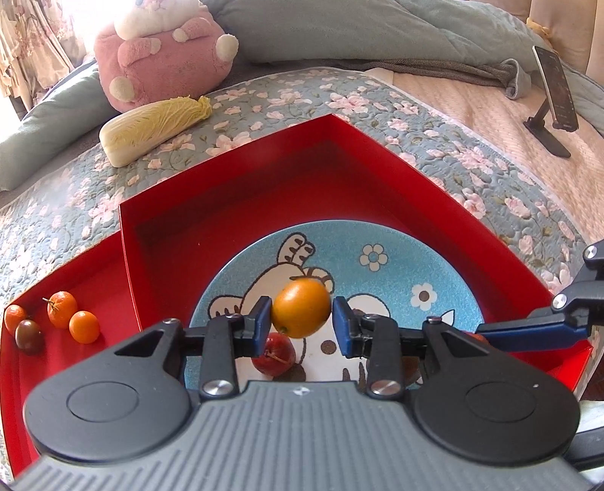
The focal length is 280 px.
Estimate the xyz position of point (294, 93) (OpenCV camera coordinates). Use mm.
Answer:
(-14, -272, 457)

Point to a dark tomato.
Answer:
[28, 334]

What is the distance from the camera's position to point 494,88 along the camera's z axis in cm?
50.5

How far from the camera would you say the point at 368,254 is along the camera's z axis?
8.90 inches

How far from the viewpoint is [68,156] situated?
474mm

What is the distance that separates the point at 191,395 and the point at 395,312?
0.585 feet

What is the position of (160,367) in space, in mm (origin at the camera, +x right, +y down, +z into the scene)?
(-38, 33, 65)

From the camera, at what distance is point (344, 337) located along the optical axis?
11.2 cm

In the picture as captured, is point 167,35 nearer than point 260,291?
No

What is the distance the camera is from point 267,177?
288 millimetres

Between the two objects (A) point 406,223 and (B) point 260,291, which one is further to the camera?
(A) point 406,223

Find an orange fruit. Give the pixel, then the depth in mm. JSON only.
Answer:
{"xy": [301, 308], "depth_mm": 143}

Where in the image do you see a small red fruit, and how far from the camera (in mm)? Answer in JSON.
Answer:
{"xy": [274, 355], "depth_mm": 167}

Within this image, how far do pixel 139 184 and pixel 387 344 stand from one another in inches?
15.24

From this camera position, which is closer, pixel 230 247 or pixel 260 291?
pixel 260 291

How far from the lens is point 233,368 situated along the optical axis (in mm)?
71

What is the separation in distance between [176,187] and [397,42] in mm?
602

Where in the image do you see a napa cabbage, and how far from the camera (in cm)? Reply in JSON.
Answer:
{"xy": [155, 128], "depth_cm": 38.1}

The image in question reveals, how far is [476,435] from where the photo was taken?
0.119 feet

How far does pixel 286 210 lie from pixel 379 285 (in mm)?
118

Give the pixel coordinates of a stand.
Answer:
(547, 139)

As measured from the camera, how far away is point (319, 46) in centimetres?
54.6

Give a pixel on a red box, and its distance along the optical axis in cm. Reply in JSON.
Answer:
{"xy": [265, 181], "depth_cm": 28.9}
